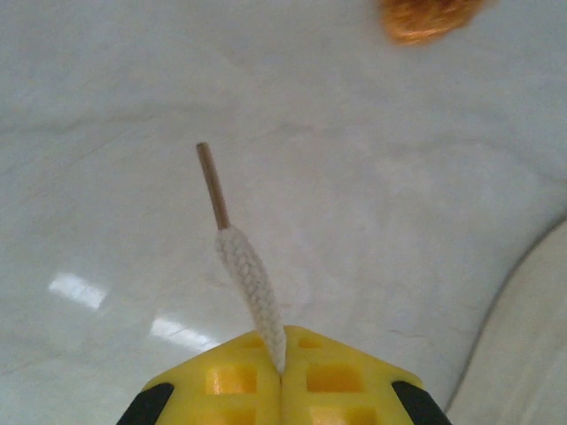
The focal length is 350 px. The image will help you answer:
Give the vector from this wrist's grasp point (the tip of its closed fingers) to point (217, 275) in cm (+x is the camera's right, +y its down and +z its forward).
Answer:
(-3.1, -0.5, 7.8)

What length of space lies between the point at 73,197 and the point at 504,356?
27.0 centimetres

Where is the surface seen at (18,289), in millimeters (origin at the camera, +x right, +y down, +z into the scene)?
(-114, 33, 151)

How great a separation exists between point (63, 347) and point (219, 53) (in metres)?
0.152

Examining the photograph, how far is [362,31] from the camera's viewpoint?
0.525ft

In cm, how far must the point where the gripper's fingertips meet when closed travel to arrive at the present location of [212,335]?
9.5

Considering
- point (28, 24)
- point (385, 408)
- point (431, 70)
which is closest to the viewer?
point (385, 408)

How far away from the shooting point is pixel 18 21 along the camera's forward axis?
5.13 inches

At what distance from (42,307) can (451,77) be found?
0.225 meters

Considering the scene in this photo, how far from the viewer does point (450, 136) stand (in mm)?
183

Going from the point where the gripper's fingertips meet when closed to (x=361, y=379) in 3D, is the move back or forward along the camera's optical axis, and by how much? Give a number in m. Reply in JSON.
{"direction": "back", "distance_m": 0.028}

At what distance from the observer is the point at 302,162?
168 mm

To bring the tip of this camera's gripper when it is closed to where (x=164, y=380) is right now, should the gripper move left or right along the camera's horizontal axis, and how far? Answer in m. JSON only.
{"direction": "left", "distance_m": 0.022}

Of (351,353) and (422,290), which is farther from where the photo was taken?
(422,290)

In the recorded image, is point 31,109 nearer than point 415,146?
Yes

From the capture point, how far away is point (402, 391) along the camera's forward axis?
6.0 cm

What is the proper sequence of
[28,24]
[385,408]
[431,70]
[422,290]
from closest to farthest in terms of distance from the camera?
1. [385,408]
2. [28,24]
3. [431,70]
4. [422,290]

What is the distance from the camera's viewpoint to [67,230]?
0.494 feet

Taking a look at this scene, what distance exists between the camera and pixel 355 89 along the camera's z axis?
166 mm

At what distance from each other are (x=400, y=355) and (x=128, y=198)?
0.176 metres

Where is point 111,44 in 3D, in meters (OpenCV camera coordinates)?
(-0.067, -0.068, 0.139)

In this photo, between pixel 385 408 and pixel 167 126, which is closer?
pixel 385 408

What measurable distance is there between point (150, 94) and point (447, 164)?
15.2cm

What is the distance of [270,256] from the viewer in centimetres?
17.5

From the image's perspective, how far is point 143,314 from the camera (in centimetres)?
16.7

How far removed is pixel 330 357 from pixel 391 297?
0.447 ft

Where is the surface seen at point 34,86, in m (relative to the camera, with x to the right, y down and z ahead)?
(-0.096, -0.050, 0.136)
